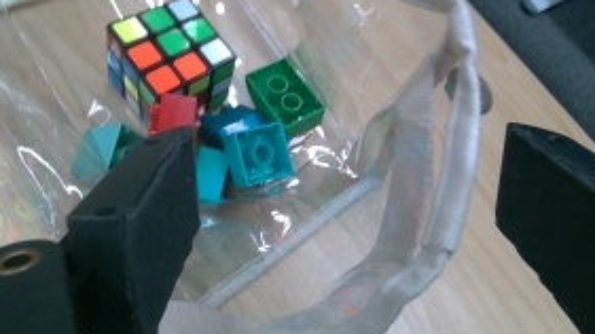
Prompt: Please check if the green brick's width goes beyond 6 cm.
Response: No.

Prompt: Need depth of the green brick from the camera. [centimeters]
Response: 29.7 cm.

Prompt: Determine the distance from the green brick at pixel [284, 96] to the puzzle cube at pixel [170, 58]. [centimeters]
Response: 7.5 cm.

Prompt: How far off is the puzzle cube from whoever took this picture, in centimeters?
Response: 26.4 cm.

